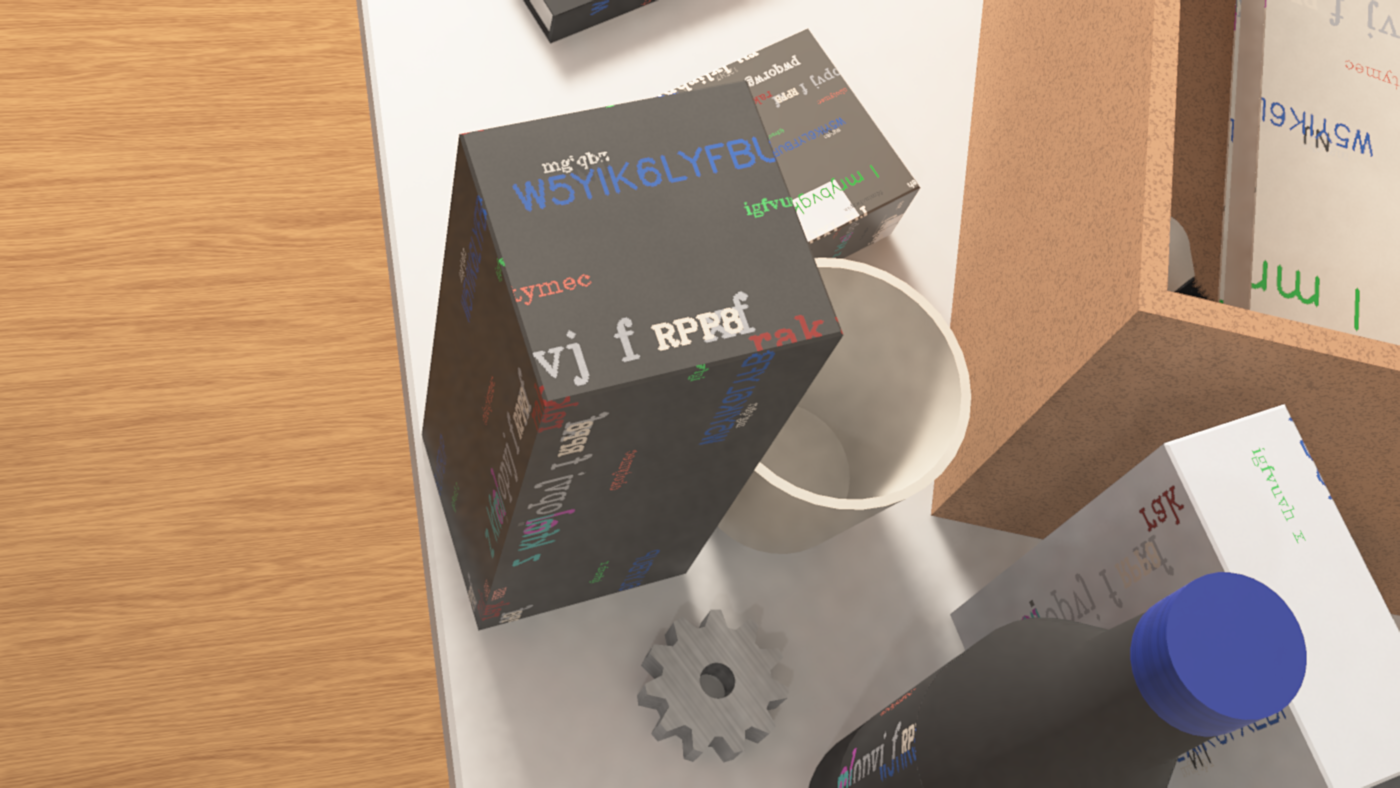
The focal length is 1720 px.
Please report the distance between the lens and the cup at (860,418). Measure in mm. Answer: about 577 mm
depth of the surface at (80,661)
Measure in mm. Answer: about 1252 mm
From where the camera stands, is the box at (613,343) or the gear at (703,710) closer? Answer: the box
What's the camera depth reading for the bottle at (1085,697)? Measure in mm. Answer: about 375 mm
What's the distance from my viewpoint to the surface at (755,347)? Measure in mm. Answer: about 384 mm
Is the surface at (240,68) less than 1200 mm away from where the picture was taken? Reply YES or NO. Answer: NO
